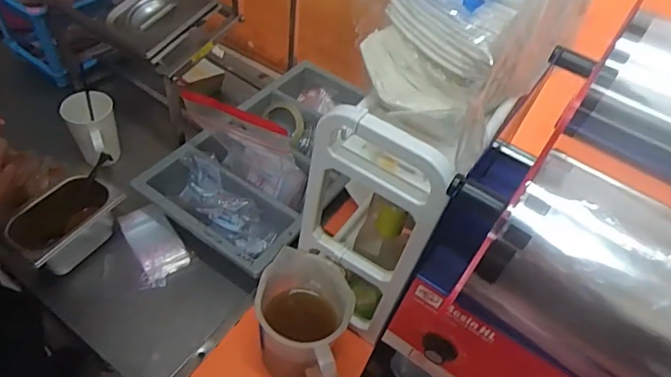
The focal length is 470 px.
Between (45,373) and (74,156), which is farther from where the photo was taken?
(45,373)

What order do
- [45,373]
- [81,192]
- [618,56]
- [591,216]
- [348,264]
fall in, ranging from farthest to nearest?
[45,373], [81,192], [348,264], [618,56], [591,216]

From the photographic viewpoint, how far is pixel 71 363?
47.16 inches

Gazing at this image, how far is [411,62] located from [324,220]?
395 mm

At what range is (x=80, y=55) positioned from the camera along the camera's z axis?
1158 millimetres

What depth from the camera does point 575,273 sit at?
265mm

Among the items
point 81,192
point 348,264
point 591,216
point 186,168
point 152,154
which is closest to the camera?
point 591,216

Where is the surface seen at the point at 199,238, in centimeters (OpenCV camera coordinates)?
(-22.8, 8.3, 77.7)

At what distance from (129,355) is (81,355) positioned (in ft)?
1.977

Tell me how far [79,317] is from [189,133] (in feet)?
1.311

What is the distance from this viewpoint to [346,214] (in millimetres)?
847

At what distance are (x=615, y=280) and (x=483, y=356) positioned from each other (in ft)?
0.581

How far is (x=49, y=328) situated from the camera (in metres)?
1.079

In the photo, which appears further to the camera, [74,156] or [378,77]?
[74,156]

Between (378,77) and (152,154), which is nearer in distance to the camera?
(378,77)

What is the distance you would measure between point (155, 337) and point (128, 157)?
1.385 feet

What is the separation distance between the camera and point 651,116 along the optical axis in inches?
15.53

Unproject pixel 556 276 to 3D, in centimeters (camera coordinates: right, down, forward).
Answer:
(12.4, 5.0, 27.0)

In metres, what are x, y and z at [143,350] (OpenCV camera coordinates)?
(-0.318, 0.269, 0.759)

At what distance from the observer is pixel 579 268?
10.37 inches

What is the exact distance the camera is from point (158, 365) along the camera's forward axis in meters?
0.750

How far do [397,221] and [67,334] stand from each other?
0.994 metres

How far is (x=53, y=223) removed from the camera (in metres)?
0.779
